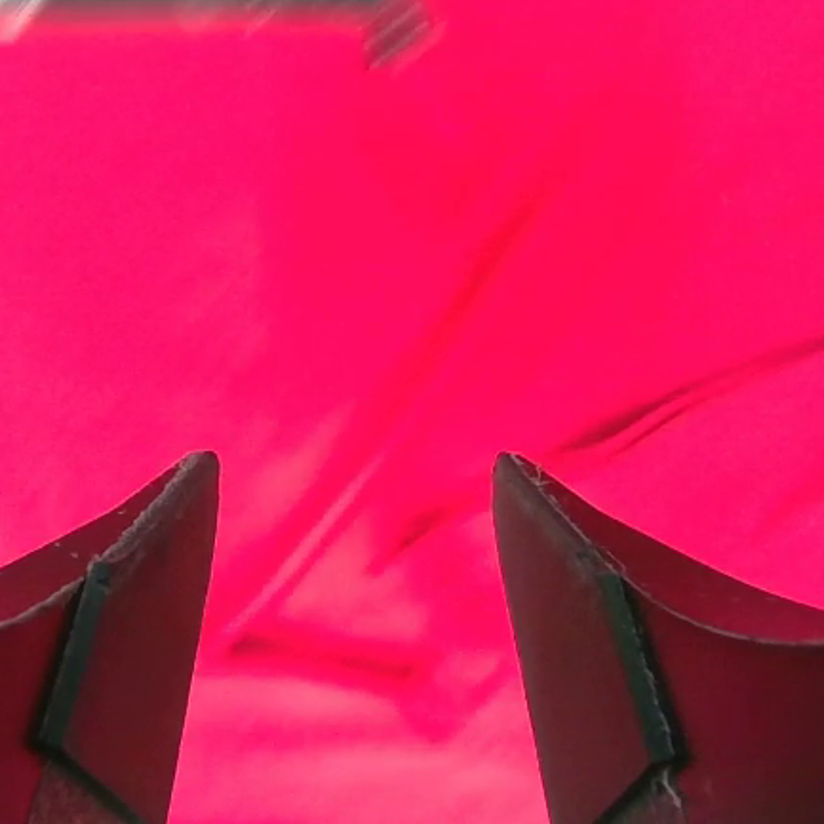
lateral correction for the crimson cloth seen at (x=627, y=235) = right
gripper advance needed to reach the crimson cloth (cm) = 9
